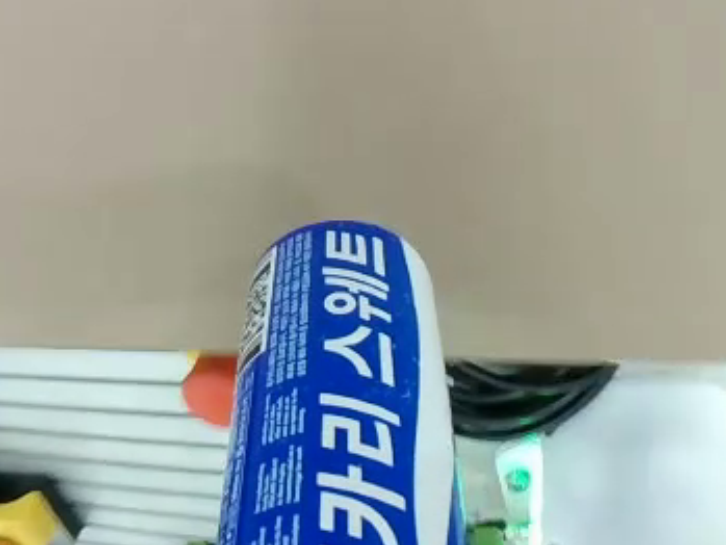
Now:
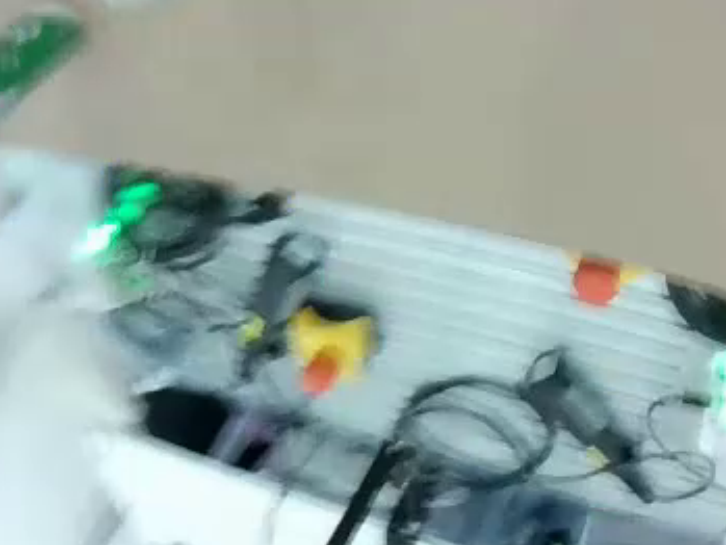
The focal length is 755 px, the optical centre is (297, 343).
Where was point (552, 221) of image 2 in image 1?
[71, 309]
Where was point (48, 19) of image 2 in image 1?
out of view
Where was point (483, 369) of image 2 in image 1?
[207, 534]
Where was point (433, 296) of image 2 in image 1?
[103, 451]
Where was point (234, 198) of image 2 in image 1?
out of view
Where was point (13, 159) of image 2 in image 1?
out of view
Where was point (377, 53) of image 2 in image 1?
out of view
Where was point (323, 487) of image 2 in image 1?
out of view
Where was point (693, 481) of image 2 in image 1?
out of view
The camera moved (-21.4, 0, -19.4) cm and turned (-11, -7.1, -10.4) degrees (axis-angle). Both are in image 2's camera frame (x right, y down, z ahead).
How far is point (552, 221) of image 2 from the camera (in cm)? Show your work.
In image 1: (71, 309)
Lens distortion: too large to triangulate
Depth by eye ≈ 48.0 cm
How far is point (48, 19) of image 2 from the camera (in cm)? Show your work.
In image 1: out of view, so can't triangulate
Depth by eye ≈ 49.7 cm
